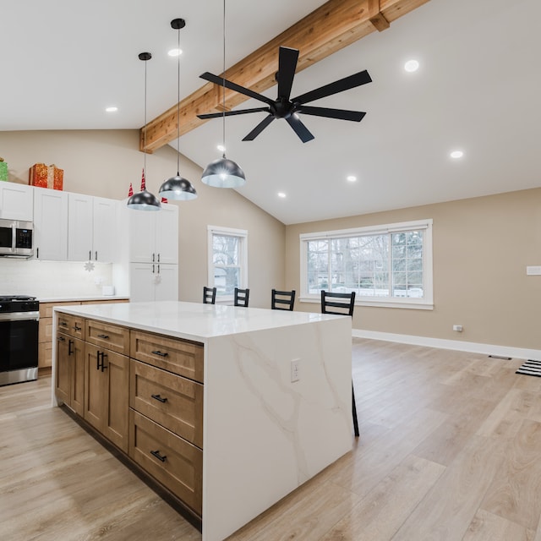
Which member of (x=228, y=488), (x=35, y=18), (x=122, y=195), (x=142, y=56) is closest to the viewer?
(x=228, y=488)

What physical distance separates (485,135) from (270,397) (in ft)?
13.9

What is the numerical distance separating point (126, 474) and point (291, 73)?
281cm

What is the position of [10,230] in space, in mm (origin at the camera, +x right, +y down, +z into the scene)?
(-2933, -453, 3996)

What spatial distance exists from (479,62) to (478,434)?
3249mm

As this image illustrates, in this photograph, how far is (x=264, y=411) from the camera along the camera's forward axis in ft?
5.67

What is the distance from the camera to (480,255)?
5.43m

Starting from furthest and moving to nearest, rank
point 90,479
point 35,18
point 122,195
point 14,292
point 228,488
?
point 122,195 → point 14,292 → point 35,18 → point 90,479 → point 228,488

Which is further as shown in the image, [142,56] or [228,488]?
[142,56]

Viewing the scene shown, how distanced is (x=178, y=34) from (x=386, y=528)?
381 centimetres

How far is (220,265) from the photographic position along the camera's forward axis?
6863 mm

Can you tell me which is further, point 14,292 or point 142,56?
point 14,292

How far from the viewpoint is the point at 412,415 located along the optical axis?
9.68ft

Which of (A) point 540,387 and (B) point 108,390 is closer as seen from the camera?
(B) point 108,390

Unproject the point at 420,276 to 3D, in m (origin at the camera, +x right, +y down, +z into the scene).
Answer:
(2.60, 0.11, 6.14)

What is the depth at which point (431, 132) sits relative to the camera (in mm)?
4359

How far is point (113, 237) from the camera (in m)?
5.05

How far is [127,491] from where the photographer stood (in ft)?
6.24

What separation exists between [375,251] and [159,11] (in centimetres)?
521

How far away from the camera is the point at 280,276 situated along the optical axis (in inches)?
316

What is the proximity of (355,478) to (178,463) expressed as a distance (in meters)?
1.02

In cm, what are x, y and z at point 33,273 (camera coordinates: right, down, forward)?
(-307, 4, 458)

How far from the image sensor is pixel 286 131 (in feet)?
16.2
